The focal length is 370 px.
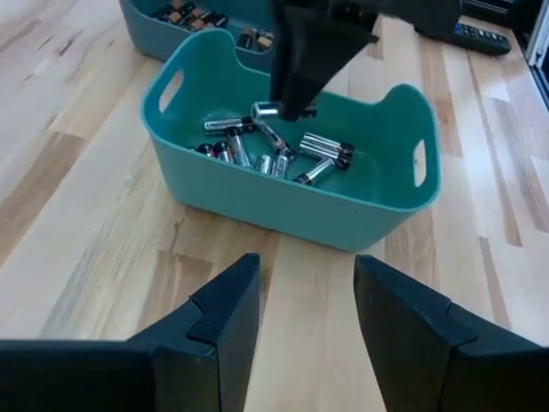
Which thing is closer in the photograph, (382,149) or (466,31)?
(382,149)

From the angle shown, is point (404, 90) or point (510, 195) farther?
point (510, 195)

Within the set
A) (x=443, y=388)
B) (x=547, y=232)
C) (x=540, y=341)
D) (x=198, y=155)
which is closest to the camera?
(x=443, y=388)

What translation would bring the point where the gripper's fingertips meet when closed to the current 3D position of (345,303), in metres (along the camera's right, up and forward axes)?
(0.042, -0.051, 0.161)

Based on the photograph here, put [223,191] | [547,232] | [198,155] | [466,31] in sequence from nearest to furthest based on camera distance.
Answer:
1. [198,155]
2. [223,191]
3. [547,232]
4. [466,31]

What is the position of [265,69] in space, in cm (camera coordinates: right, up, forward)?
(-0.8, 13.3, 36.4)

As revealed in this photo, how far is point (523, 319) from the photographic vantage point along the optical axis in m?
0.29

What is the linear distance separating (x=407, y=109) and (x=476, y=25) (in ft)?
1.40

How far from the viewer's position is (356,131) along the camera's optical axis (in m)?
0.35

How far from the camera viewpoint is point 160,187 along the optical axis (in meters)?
0.30

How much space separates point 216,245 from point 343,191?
4.91 inches

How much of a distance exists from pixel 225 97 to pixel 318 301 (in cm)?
20.3

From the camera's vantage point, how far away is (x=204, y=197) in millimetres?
269

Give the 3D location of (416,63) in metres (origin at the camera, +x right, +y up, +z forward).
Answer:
(0.190, 0.190, 0.494)

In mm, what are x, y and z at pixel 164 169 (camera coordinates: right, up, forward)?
(-76, 25, 256)

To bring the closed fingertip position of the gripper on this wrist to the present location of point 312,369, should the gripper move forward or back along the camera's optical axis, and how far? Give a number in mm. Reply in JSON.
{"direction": "forward", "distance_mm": 129}

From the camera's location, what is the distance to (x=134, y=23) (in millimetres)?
362

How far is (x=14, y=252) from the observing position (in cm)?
24.8

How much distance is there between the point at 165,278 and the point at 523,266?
0.994 ft

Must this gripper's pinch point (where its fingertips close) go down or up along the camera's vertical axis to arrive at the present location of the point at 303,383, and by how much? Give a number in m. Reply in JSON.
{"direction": "down", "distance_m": 0.092}

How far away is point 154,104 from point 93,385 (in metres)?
0.25

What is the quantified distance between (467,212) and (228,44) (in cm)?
26.6

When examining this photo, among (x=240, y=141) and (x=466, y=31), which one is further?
(x=466, y=31)

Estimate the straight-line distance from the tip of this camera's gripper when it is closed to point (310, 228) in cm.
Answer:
16.5

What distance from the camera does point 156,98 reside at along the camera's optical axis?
26.0 centimetres

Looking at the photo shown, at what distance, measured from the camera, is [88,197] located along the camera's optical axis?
0.28 metres

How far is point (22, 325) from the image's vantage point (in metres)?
0.22
